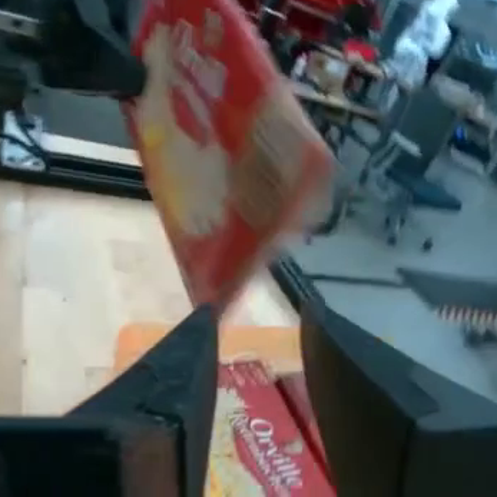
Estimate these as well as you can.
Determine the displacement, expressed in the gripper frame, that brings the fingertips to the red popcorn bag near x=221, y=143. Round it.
left 1 centimetre, up 3 centimetres and forward 10 centimetres
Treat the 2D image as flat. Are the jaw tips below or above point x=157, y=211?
below
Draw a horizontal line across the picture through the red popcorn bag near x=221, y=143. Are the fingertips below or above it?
below
